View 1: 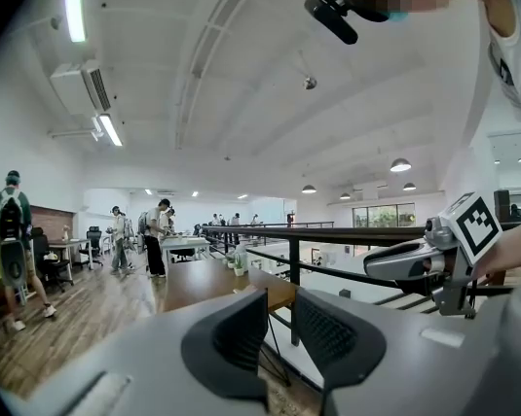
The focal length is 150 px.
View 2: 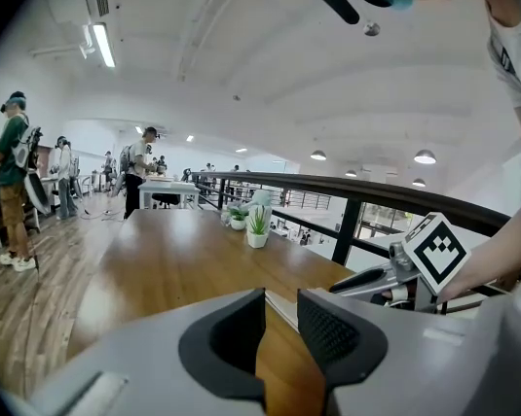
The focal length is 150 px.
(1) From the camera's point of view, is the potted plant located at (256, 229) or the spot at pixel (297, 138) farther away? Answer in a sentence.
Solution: Out of the spot at pixel (297, 138) and the potted plant located at (256, 229), the one further from the camera is the spot at pixel (297, 138).
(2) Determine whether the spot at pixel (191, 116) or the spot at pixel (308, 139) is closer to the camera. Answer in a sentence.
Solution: Of the spot at pixel (191, 116) and the spot at pixel (308, 139), the one in front from the camera's view is the spot at pixel (191, 116).
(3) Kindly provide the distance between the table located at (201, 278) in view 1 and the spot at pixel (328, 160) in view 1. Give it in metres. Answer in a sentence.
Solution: The actual distance between the table located at (201, 278) in view 1 and the spot at pixel (328, 160) in view 1 is close to 5.35 m.
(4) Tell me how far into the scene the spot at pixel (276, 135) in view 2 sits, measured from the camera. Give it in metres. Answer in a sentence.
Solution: The spot at pixel (276, 135) in view 2 lies at roughly 4.74 m from the camera.
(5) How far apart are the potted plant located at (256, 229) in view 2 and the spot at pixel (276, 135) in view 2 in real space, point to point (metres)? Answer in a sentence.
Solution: The 3D distance between the potted plant located at (256, 229) in view 2 and the spot at pixel (276, 135) in view 2 comes to 4.99 m.
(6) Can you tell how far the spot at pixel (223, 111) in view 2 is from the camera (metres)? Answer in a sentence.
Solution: The z-distance from the camera to the spot at pixel (223, 111) in view 2 is 3.77 m.
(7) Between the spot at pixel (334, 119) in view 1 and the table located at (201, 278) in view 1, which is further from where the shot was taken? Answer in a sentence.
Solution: From the camera's viewpoint, the farther of the table located at (201, 278) in view 1 and the spot at pixel (334, 119) in view 1 is the spot at pixel (334, 119) in view 1.
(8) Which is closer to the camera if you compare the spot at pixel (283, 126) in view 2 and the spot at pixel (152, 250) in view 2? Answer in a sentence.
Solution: Comparing how far the spot at pixel (283, 126) in view 2 and the spot at pixel (152, 250) in view 2 are from the camera, the nearer is the spot at pixel (152, 250) in view 2.
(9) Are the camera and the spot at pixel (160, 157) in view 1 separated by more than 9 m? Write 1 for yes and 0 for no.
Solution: 0
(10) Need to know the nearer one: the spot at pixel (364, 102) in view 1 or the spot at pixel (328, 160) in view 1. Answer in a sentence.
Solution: The nearer to the camera, of the spot at pixel (364, 102) in view 1 and the spot at pixel (328, 160) in view 1, is the spot at pixel (364, 102) in view 1.
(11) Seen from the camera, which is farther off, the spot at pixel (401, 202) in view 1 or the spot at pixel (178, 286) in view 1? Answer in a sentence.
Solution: Of the spot at pixel (401, 202) in view 1 and the spot at pixel (178, 286) in view 1, the more distant from the viewpoint is the spot at pixel (401, 202) in view 1.
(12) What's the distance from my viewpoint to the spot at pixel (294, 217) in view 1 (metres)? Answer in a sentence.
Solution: The range from the camera to the spot at pixel (294, 217) in view 1 is 5.11 m.
